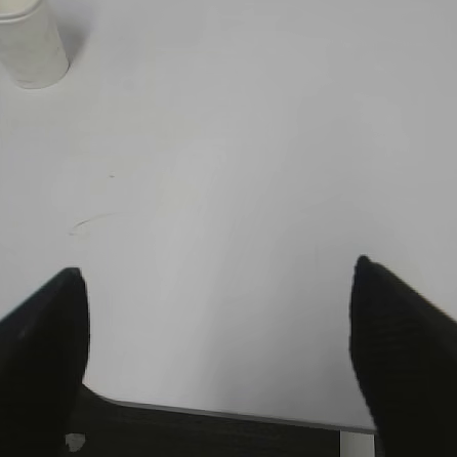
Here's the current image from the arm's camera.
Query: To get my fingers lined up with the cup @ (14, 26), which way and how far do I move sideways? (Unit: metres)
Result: left by 0.15
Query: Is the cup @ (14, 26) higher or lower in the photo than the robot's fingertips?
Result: higher
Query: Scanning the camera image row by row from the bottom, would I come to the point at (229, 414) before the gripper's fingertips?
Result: yes
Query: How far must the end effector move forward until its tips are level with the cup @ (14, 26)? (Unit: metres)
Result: 0.31
